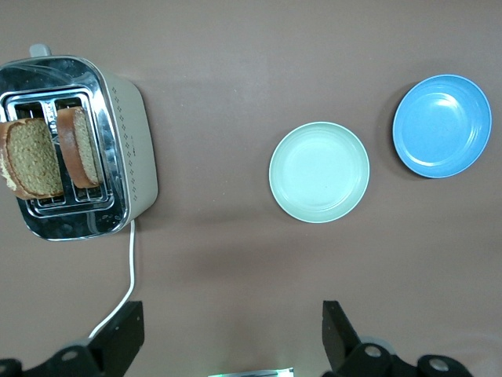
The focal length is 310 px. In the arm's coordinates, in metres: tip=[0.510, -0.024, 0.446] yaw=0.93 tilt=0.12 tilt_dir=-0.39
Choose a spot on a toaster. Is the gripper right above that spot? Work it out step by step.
Toaster: at (42, 84)
Spot straight below the gripper: (241, 177)
Gap right in the picture ≈ -0.251 m
Gap up in the picture ≈ 0.158 m
Picture right, in the arm's axes = (cos(yaw), sin(yaw)) = (cos(0.93), sin(0.93)) = (0.598, 0.802)
Picture up, in the arm's axes = (-sin(yaw), cos(yaw)) = (-0.802, 0.598)
Move = gap right * picture right + gap up * picture up = -0.251 * (0.598, 0.802) + 0.158 * (-0.802, 0.598) = (-0.277, -0.107) m
Target = tip + move = (0.510, -0.024) + (-0.277, -0.107) = (0.233, -0.131) m
Length of the move = sqrt((-0.277)^2 + (-0.107)^2) = 0.297 m
Lined up (within 0.02 m)? 0.297 >= 0.02, so no
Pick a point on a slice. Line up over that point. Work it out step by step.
Slice: at (28, 160)
Spot straight below the gripper: (241, 177)
Gap right in the picture ≈ -0.270 m
Gap up in the picture ≈ 0.062 m
Picture right, in the arm's axes = (cos(yaw), sin(yaw)) = (cos(0.93), sin(0.93)) = (0.598, 0.802)
Picture up, in the arm's axes = (-sin(yaw), cos(yaw)) = (-0.802, 0.598)
Move = gap right * picture right + gap up * picture up = -0.270 * (0.598, 0.802) + 0.062 * (-0.802, 0.598) = (-0.211, -0.179) m
Target = tip + move = (0.510, -0.024) + (-0.211, -0.179) = (0.299, -0.203) m
Length of the move = sqrt((-0.211)^2 + (-0.179)^2) = 0.277 m
Lined up before the move (within 0.02 m)? 0.277 >= 0.02, so no
